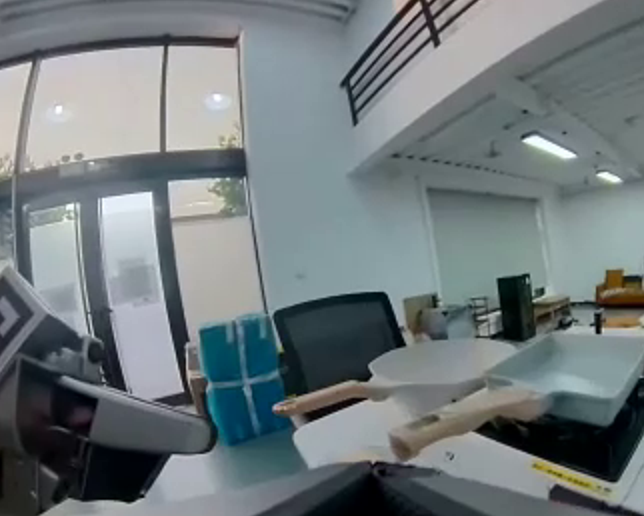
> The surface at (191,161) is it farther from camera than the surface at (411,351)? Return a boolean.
true
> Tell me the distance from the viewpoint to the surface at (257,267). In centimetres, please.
~357 cm
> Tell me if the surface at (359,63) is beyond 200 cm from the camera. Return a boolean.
true
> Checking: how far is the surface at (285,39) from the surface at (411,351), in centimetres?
~452 cm
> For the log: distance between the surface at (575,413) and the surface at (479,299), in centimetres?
~465 cm
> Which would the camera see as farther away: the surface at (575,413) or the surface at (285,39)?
the surface at (285,39)
